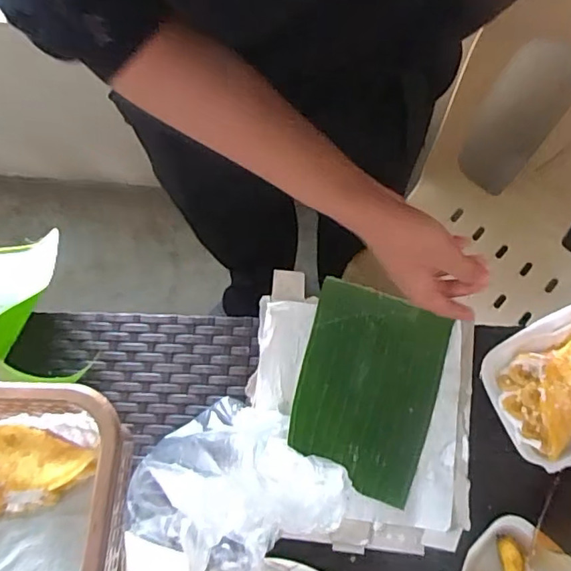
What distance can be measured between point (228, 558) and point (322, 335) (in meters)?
0.214

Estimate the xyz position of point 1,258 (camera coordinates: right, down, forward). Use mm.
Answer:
(-296, -28, 604)

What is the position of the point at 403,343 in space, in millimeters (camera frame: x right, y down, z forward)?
(120, 58, 508)

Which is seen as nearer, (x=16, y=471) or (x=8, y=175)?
(x=16, y=471)

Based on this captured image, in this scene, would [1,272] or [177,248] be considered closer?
[1,272]

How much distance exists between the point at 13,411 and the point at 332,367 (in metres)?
0.266

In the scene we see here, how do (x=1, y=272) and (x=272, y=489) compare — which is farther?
(x=1, y=272)

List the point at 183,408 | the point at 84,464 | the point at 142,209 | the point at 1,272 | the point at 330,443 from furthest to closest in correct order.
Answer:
the point at 142,209 > the point at 1,272 > the point at 183,408 > the point at 330,443 > the point at 84,464

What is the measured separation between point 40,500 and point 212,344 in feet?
0.639

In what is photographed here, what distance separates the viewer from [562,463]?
43.4cm

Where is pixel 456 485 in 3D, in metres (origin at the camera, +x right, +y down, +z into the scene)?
(0.157, 0.183, 0.459)

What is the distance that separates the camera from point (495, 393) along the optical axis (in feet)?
1.523

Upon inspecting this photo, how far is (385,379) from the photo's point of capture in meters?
0.504

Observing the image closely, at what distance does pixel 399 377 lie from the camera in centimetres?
50.2

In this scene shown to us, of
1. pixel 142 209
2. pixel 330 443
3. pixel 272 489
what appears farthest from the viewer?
pixel 142 209

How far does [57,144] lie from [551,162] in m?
1.193

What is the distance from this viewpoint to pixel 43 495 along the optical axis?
438mm

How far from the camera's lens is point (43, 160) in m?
1.472

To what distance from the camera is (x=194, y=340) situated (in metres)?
0.558

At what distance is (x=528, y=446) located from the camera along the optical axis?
0.443m

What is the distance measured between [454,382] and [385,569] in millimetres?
180

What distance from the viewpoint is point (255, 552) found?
43.3 cm

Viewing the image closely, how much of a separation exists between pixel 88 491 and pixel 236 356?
0.173 meters
